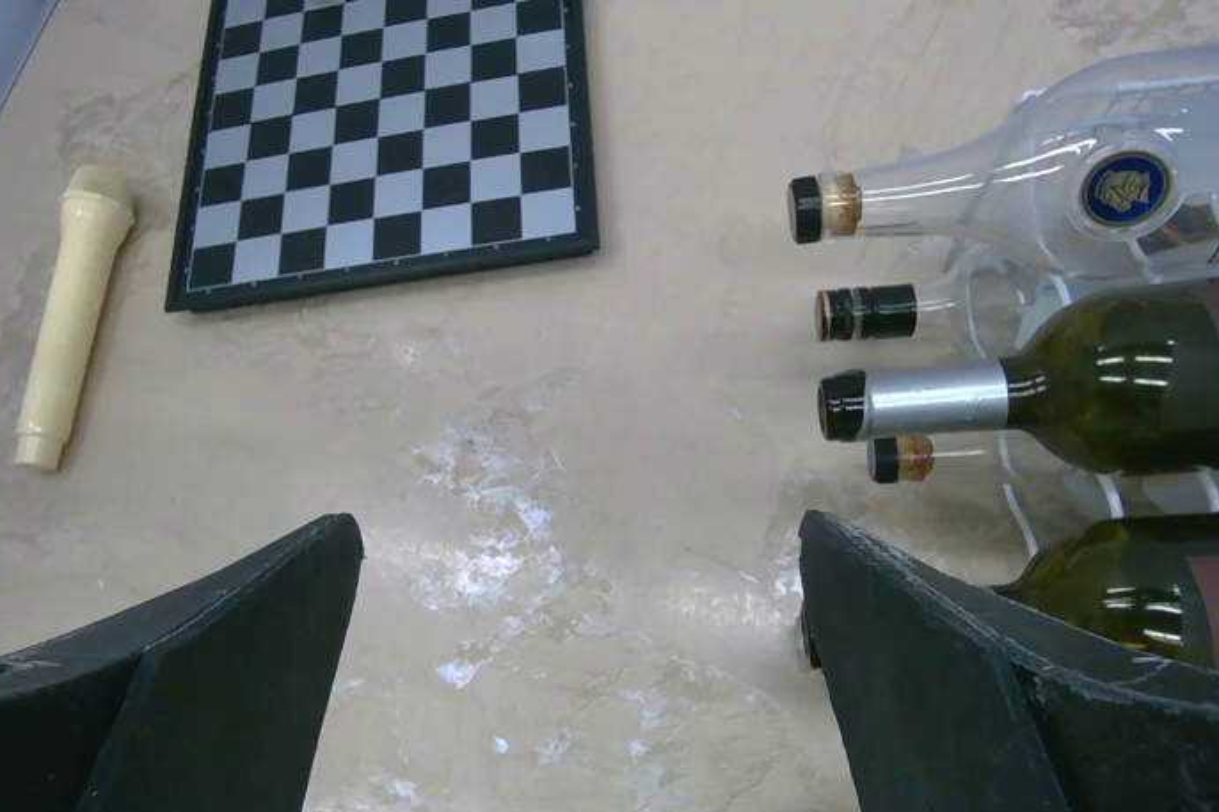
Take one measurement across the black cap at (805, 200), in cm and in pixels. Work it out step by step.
Actual size: about 2.7 cm
Opposite edges: (805, 176), (805, 242)
Apparent size = 242 - 176 = 66 px
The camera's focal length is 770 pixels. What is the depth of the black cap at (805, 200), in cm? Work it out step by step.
Distance from the camera = focal length * actual size / apparent size = 770 * 2.7 / 66 = 31.5 cm
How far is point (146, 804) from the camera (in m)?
0.080
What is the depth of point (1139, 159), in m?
0.278
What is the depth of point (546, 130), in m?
0.540
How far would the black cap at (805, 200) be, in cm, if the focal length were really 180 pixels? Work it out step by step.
Distance from the camera = focal length * actual size / apparent size = 180 * 2.7 / 66 = 7.4 cm
